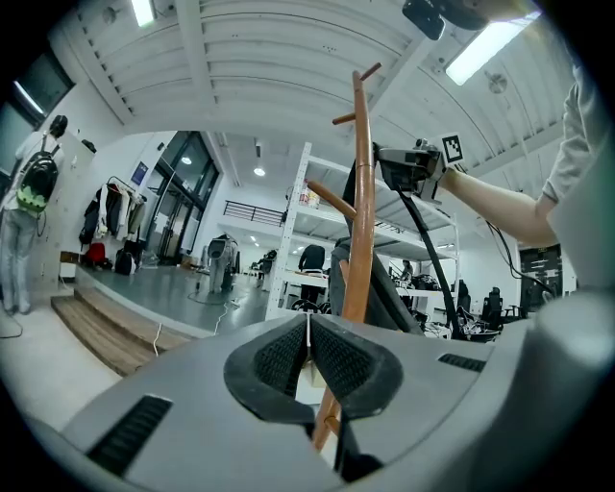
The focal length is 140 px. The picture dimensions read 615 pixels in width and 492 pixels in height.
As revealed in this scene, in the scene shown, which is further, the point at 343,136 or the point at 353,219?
the point at 343,136

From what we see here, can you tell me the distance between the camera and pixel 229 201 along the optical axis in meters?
6.51

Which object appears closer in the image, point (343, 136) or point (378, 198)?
point (378, 198)

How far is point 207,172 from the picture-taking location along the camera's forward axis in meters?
4.77

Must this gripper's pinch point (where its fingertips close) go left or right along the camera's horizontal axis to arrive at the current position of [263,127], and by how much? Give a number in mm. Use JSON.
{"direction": "left", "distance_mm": 543}

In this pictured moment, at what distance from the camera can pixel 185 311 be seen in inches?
56.53

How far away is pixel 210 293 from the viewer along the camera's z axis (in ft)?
8.14

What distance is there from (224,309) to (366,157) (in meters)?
2.42

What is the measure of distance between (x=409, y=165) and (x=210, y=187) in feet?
23.55

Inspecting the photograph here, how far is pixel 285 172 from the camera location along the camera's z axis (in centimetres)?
566.8

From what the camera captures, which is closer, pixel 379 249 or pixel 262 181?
pixel 379 249

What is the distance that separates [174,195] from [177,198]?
0.537 ft

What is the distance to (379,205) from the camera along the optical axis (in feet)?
4.55

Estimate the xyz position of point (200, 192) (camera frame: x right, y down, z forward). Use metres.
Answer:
(-4.148, -2.066, 4.744)

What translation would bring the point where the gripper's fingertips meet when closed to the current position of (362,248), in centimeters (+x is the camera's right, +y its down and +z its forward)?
(7.0, -4.9, 8.3)

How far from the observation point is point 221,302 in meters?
2.19

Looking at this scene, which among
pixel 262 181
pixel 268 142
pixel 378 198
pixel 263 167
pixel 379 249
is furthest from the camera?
pixel 262 181

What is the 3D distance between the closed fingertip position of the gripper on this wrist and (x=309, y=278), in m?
0.75

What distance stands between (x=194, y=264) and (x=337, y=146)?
603.5 centimetres

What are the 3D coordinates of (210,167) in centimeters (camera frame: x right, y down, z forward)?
(-392.0, -319.5, 489.6)

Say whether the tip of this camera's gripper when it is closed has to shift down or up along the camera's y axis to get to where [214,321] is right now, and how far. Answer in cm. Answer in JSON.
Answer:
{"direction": "down", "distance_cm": 86.8}

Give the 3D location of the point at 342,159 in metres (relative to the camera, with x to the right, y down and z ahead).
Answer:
(0.526, -1.254, 1.913)

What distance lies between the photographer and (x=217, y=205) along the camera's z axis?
19.229 feet

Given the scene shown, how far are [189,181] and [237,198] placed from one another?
2835 mm

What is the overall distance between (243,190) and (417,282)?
25.348ft

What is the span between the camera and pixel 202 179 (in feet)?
15.09

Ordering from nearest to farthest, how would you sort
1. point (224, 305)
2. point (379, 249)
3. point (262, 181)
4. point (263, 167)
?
1. point (379, 249)
2. point (224, 305)
3. point (263, 167)
4. point (262, 181)
